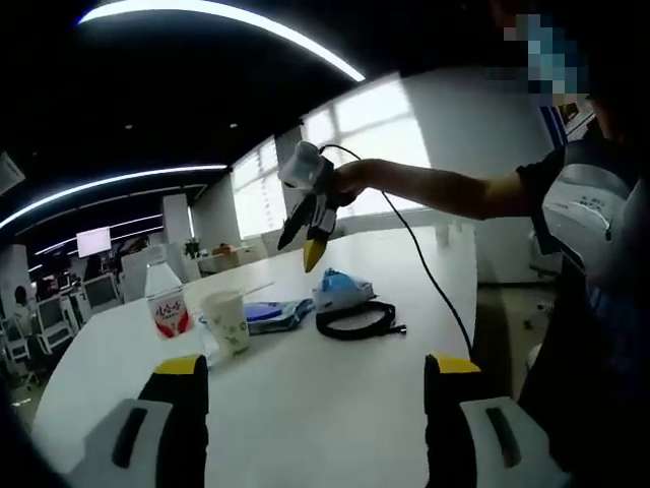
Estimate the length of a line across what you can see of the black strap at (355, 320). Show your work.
Physical size ≈ 11.7 cm
Opposite edges: (317, 326), (394, 316)
Apparent size = sqrt((394 - 317)^2 + (326 - 316)^2) = 78 px
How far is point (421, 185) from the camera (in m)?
0.328
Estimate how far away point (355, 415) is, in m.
0.149
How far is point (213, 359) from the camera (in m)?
0.267
